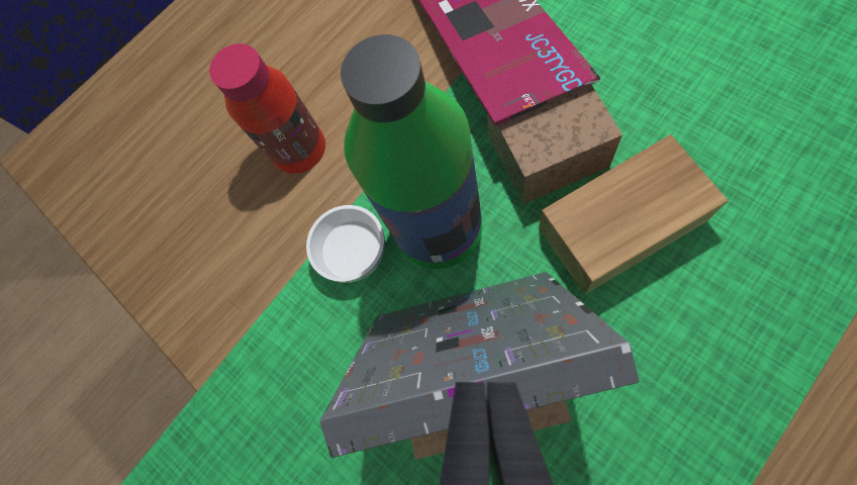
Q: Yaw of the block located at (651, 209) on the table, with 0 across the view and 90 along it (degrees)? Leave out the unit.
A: 30
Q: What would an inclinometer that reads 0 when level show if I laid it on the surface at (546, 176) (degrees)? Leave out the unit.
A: 90
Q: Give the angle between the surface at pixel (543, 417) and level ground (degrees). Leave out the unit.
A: 0
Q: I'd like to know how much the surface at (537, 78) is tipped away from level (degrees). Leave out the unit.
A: 14
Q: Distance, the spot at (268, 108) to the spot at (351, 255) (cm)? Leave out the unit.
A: 11
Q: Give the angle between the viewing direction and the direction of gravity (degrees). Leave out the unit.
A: 20
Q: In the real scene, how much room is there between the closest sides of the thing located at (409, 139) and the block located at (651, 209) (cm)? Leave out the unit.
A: 4
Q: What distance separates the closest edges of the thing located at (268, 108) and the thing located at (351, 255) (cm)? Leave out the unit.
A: 5
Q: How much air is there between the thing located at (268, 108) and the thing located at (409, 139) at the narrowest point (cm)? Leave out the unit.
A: 7
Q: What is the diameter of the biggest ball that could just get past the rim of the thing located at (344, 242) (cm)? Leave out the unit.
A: 5
